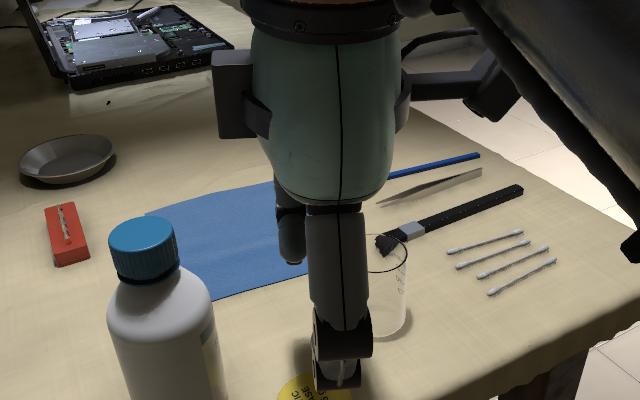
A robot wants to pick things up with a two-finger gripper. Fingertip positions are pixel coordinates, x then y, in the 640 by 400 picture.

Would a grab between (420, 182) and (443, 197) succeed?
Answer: Yes

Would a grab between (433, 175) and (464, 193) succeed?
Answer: Yes

